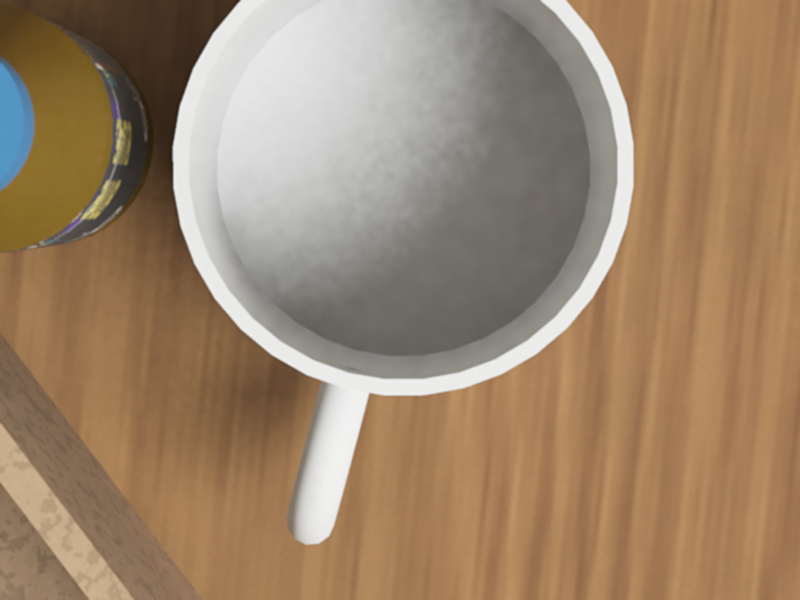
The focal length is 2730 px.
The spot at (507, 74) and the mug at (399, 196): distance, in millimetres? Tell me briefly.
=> Roughly 37 mm.
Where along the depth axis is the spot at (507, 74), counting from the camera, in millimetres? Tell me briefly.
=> 618 mm, roughly.
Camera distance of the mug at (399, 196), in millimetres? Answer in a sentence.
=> The mug at (399, 196) sits about 619 mm away.
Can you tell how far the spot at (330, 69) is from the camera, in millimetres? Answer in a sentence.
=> I'd say 618 mm.
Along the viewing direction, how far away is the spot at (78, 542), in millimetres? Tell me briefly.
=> Depth: 551 mm.
